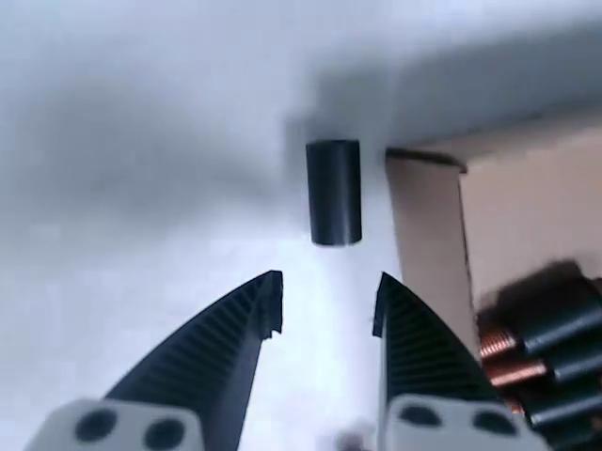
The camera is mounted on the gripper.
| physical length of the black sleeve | 1.3in |
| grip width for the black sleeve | 0.7in |
